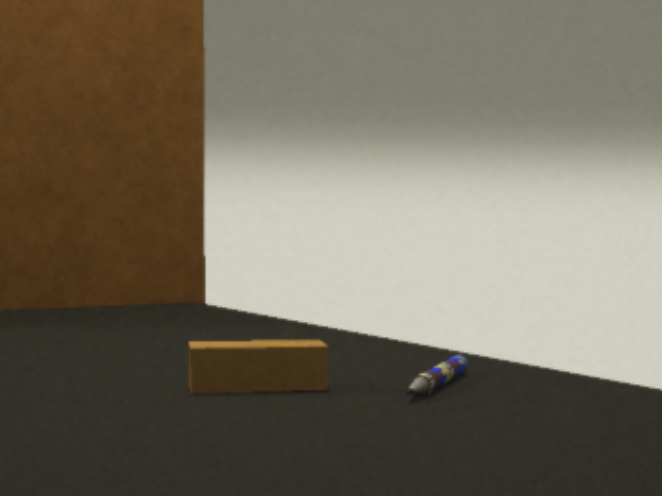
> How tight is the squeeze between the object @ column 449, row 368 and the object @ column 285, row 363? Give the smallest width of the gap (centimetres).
6.0
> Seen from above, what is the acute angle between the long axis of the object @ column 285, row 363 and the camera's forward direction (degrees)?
80
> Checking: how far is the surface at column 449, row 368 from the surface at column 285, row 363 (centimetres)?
12.6
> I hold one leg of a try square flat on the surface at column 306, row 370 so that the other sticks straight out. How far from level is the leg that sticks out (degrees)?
0
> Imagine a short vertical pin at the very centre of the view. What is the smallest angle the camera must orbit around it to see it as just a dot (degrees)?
88
